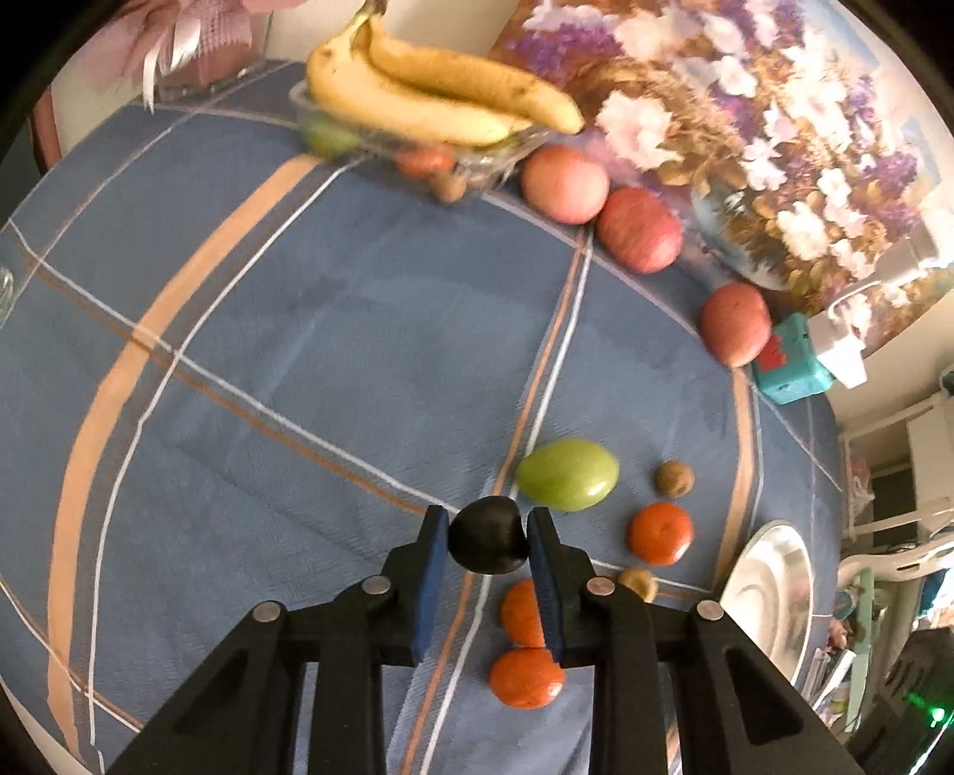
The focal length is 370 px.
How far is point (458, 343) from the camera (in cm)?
19.8
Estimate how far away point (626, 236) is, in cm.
25.1
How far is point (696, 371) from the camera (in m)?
0.27
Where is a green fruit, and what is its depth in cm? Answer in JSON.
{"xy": [567, 474], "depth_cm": 16.8}
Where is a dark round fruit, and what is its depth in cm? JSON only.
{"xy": [485, 539], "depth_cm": 11.2}
